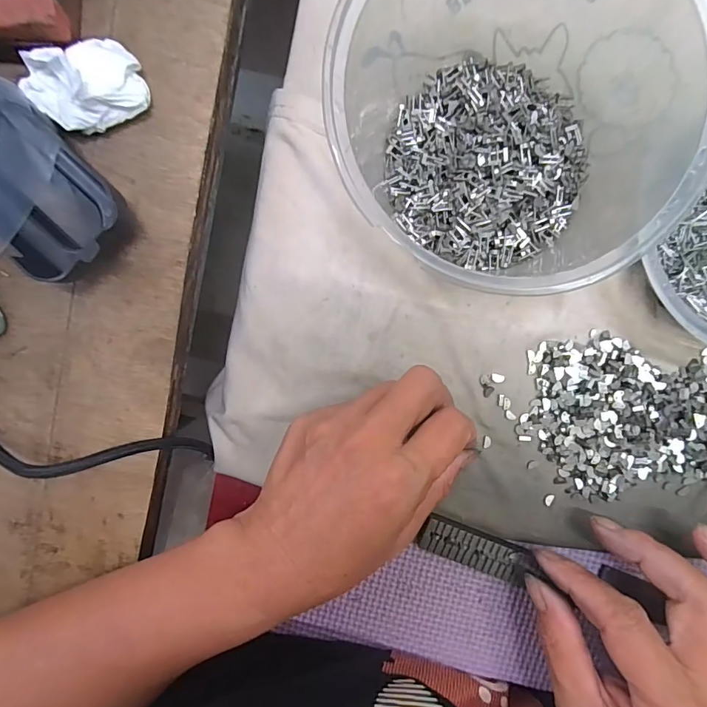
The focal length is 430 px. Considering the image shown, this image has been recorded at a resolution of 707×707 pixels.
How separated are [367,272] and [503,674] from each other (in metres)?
0.24

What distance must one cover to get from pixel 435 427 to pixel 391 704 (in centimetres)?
13.0

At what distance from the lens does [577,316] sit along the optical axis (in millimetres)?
223

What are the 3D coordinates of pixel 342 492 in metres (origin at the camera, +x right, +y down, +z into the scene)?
(-0.004, 0.057, 0.173)

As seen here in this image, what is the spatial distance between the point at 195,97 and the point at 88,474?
0.615 feet

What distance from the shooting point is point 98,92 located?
0.19 meters

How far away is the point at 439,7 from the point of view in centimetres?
22.9

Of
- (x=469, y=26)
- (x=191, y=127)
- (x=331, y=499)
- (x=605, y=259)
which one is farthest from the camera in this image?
(x=469, y=26)

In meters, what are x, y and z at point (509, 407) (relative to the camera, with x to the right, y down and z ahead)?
(0.083, 0.029, 0.226)

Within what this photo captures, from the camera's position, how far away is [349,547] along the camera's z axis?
171mm

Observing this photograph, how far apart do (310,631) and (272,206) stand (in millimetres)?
240

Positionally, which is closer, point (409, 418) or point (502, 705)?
point (409, 418)

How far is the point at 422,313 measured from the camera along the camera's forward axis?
0.23m

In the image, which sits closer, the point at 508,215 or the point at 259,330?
the point at 508,215

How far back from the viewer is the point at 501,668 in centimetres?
23.4

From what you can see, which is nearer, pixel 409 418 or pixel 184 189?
pixel 409 418

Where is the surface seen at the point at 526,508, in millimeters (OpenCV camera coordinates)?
(94, 84, 227)

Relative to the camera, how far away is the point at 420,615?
23.7 cm

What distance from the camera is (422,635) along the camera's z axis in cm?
23.8

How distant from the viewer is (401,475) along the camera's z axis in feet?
0.55

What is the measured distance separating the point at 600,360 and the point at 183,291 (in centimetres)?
21.1

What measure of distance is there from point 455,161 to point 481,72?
0.05 meters

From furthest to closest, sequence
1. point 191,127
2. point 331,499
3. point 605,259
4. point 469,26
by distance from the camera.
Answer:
point 469,26
point 191,127
point 331,499
point 605,259
